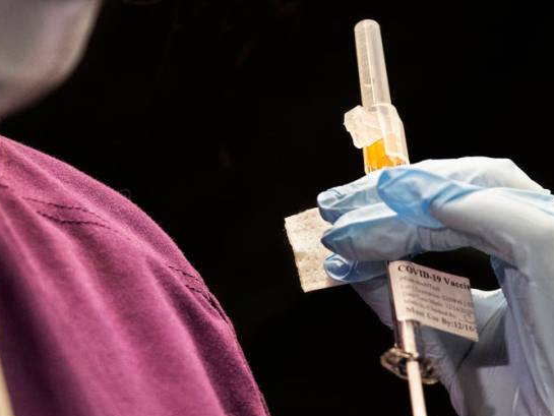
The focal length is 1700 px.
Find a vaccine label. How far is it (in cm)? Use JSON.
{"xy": [432, 298], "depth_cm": 62.9}
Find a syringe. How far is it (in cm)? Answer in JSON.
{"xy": [381, 154], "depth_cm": 66.8}
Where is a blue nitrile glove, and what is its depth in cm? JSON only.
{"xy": [521, 329], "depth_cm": 64.0}
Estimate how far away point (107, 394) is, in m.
0.524
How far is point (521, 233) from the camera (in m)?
0.626
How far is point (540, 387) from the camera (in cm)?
62.7
